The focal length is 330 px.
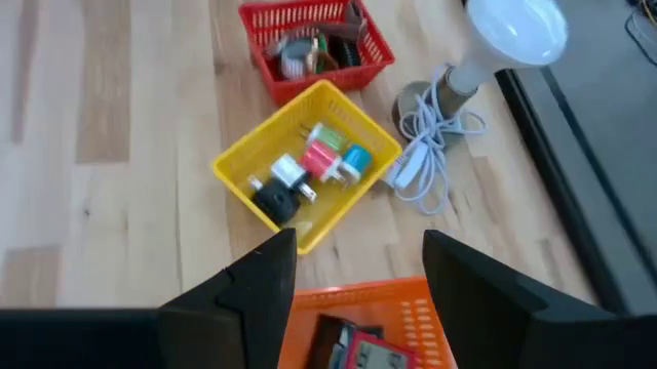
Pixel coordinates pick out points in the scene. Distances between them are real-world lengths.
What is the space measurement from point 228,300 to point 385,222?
12.43 inches

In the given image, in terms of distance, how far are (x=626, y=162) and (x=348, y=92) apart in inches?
88.36

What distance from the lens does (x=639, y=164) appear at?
1926 millimetres

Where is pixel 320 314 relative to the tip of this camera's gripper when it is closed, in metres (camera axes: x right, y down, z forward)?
(-0.018, 0.099, 0.198)

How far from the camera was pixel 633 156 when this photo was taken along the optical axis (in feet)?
6.376

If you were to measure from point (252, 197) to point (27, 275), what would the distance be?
0.190 m

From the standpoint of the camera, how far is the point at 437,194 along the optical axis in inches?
15.52

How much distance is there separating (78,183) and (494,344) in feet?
1.178

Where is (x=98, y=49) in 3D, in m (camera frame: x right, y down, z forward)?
(-0.254, -0.151, 0.364)

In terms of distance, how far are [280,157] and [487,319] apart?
1.011 ft

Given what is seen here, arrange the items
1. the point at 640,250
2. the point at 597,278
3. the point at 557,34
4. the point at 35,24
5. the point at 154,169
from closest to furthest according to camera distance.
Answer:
the point at 557,34
the point at 154,169
the point at 35,24
the point at 597,278
the point at 640,250

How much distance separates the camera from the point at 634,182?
1856 mm

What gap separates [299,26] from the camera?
16.12 inches

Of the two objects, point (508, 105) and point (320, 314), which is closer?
point (320, 314)

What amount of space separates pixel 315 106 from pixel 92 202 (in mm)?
233

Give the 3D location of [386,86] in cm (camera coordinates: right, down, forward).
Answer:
(7.6, -13.4, 44.3)

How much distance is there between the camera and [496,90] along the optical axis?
0.493m

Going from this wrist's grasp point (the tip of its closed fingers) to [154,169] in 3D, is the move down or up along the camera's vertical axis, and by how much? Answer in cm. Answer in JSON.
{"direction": "up", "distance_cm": 3.6}

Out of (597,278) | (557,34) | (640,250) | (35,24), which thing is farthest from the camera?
(640,250)

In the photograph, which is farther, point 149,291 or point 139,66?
point 139,66

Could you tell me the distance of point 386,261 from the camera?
1.147 ft

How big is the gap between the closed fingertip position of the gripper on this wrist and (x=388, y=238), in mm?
259

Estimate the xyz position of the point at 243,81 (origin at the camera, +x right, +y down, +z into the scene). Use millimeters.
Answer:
(-101, -125, 393)

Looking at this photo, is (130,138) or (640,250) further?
(640,250)

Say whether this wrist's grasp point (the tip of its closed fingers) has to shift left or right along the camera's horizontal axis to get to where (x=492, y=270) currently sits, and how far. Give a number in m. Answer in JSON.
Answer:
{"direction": "right", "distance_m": 0.026}

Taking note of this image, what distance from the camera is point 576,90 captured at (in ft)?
6.745

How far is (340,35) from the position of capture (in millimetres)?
394
